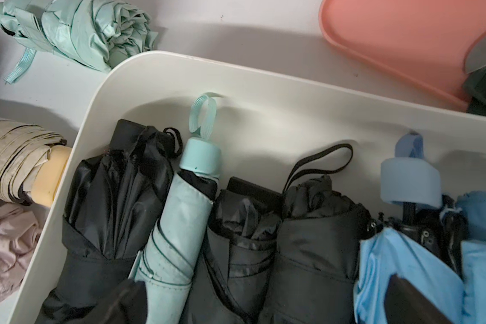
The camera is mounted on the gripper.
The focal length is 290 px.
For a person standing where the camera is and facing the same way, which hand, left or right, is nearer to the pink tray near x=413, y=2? Right
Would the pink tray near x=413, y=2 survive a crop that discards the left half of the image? Yes
